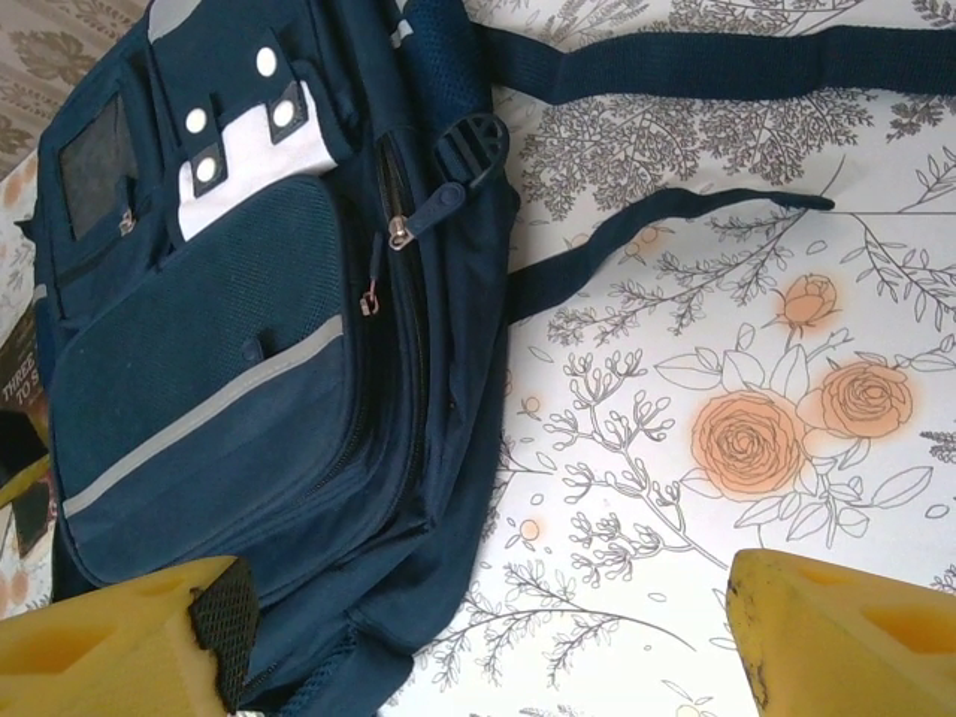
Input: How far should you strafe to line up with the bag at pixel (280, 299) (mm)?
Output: Just about 93 mm to the left.
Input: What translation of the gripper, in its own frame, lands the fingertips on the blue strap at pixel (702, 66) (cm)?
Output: The gripper should go 9.1 cm to the right, 8.0 cm up and 19.7 cm forward.
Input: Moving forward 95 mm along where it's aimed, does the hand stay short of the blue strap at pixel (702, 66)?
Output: yep
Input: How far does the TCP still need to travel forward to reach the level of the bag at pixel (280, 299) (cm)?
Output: Around 18.5 cm to go.
